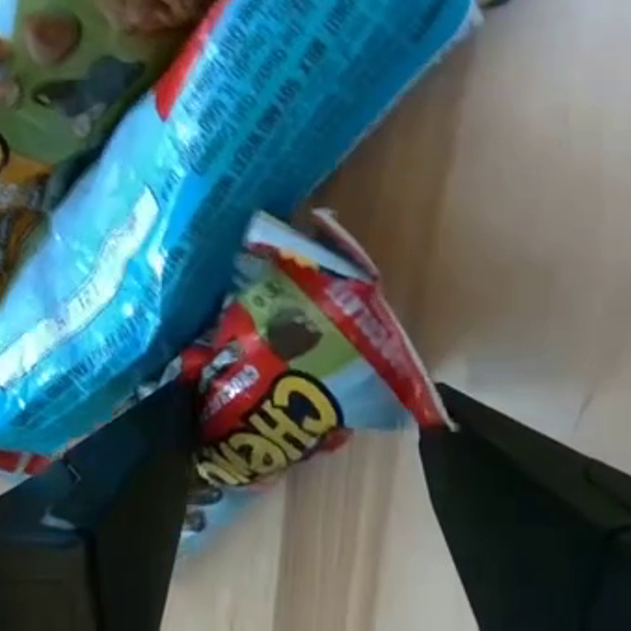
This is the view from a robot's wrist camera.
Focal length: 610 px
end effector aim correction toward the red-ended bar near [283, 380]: Left by 0.005 m; up by 0.014 m.
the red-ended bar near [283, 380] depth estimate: 0.089 m.
